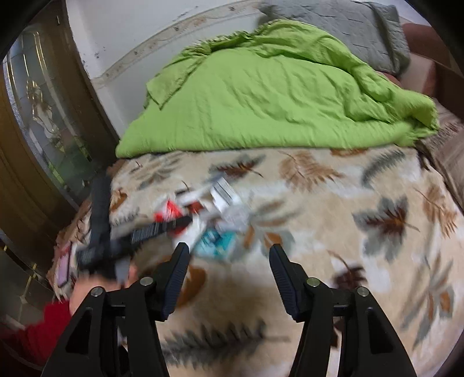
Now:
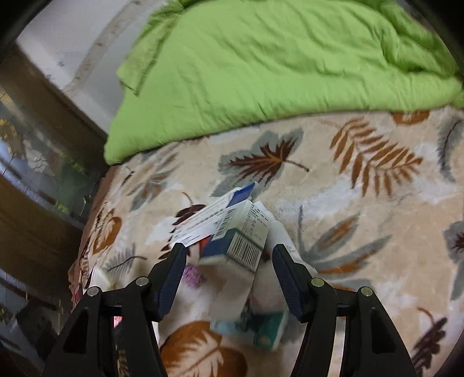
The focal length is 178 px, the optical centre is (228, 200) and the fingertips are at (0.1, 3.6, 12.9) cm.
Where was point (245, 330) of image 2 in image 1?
[208, 245]
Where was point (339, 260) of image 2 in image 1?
[270, 219]
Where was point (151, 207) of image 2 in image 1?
[159, 186]
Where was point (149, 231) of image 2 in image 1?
[153, 200]
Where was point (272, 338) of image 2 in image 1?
[225, 249]
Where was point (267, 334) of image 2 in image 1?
[222, 246]
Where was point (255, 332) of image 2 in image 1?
[215, 245]
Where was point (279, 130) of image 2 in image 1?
[251, 153]
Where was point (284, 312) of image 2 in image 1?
[234, 236]
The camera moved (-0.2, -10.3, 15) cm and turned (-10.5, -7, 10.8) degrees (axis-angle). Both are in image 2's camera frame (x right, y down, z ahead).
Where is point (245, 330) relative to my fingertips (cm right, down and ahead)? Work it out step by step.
In image 1: (208, 245)
Lens distortion: too large to triangulate
Depth by eye ~ 13.7 cm
Right of the camera ~ 1.6 cm
Down from the camera ~ 12.5 cm
From the fingertips = (right, down, depth) - fingertips = (1.6, 12.5, 13.7) - (0.1, 3.6, 12.9) = (1.5, 8.9, 0.8) cm
Would the fingertips close on that exact spot? no
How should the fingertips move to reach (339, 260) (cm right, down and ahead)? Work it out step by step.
In image 1: (270, 219)
Lens distortion: too large to triangulate
Depth by eye ~ 14.9 cm
Right of the camera ~ 11.3 cm
Down from the camera ~ 6.2 cm
From the fingertips = (right, down, depth) - fingertips = (11.3, 6.2, 14.9) - (0.1, 3.6, 12.9) = (11.2, 2.6, 2.0) cm
Would the fingertips close on that exact spot? no
